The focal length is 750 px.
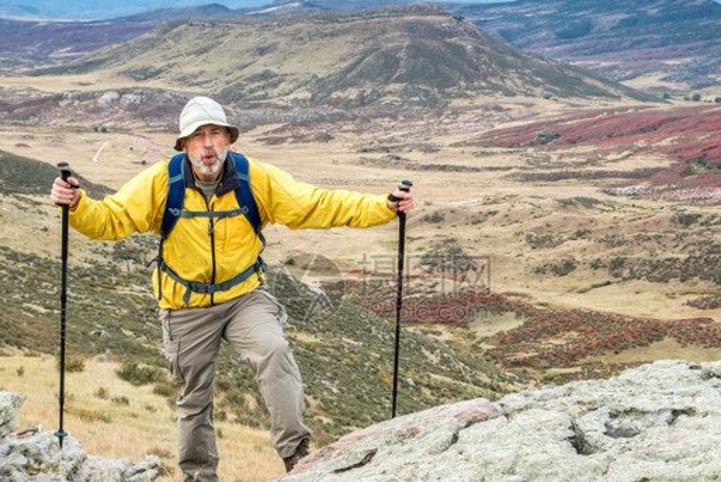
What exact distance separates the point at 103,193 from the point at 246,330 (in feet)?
207

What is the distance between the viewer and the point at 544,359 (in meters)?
38.0

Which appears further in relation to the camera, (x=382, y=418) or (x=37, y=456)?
(x=382, y=418)

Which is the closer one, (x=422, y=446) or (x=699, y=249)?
(x=422, y=446)

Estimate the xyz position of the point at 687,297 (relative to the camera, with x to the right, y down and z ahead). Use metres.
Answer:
(21.93, 3.77, 49.51)

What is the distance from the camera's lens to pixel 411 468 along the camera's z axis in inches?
202

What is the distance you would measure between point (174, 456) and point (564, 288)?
47.9 meters

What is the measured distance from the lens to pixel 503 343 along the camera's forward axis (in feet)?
137

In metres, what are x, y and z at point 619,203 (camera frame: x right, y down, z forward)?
(27.51, -3.99, 79.49)

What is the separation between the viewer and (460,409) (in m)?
6.36

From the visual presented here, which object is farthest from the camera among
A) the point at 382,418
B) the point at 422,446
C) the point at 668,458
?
the point at 382,418

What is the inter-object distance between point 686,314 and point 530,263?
50.8 feet

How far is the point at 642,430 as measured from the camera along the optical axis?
544cm

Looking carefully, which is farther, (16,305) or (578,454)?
(16,305)

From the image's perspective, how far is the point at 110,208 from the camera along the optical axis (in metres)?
6.21

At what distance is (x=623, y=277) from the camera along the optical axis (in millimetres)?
55046

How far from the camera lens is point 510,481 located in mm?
4614

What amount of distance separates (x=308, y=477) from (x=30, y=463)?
7.76 ft

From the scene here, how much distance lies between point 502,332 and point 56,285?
24789 millimetres

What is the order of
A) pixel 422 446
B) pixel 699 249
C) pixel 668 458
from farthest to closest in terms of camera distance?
pixel 699 249 → pixel 422 446 → pixel 668 458

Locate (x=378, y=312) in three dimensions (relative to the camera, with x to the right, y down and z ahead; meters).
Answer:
(1.16, 4.53, 46.95)

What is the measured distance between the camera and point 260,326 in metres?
6.42

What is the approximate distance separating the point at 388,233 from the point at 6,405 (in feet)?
222
